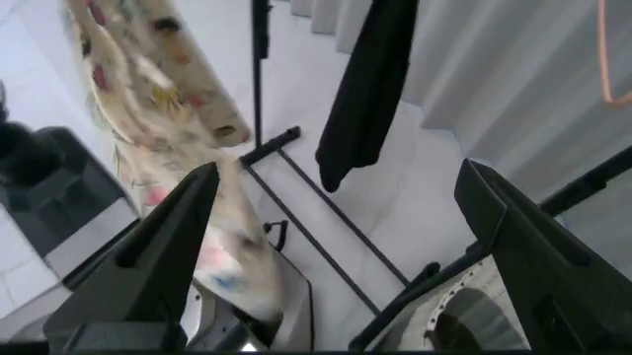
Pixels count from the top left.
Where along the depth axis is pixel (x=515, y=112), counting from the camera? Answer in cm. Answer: ~109.8 centimeters.
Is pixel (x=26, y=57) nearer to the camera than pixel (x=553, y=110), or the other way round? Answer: Pixel (x=553, y=110).
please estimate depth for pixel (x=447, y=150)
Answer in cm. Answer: ~134.5 centimeters.
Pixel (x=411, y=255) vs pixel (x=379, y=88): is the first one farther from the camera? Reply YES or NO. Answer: YES.
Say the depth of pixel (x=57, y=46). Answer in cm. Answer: ~131.8 centimeters.
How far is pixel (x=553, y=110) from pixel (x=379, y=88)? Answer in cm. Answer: ~77.2 centimeters.
